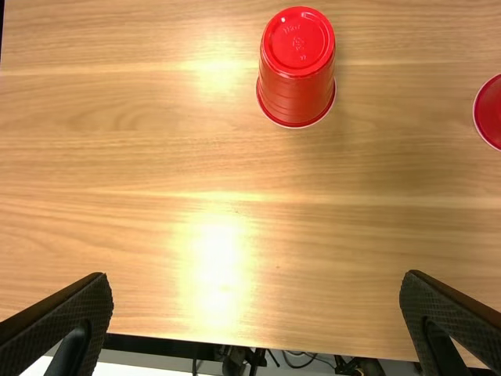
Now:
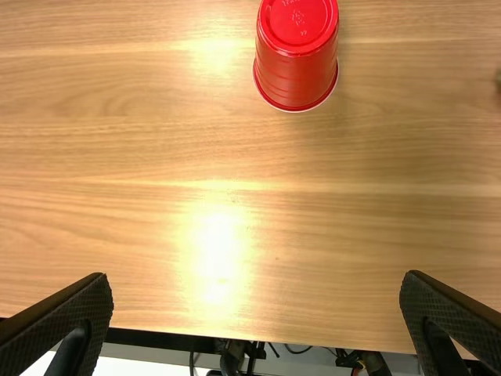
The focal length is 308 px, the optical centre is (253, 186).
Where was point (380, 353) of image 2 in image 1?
[378, 361]
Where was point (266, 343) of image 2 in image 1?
[267, 351]
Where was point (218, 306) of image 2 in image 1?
[220, 313]
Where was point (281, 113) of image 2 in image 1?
[282, 129]
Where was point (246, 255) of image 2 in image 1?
[249, 264]
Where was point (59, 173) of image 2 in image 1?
[70, 184]
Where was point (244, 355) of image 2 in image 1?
[245, 362]
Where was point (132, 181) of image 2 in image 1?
[140, 192]
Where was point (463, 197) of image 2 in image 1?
[455, 208]
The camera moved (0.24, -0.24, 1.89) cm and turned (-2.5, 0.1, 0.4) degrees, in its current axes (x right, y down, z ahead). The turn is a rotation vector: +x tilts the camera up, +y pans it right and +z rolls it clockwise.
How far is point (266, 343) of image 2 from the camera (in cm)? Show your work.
Match in image 1: (267, 351)
Lens distortion: small
Without the rotation = (267, 351) rotated by (2.5, -0.1, -0.4) degrees = (267, 334)
Shift in y = 334 - 343 = -9 px, too small to triangulate
Depth by eye ≈ 36.9 cm
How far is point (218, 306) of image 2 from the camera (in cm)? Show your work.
Match in image 1: (220, 313)
Lens distortion: small
Without the rotation = (220, 313) rotated by (2.5, -0.1, -0.4) degrees = (221, 298)
Shift in y = 298 - 306 = -8 px, too small to triangulate
Depth by eye ≈ 35.7 cm
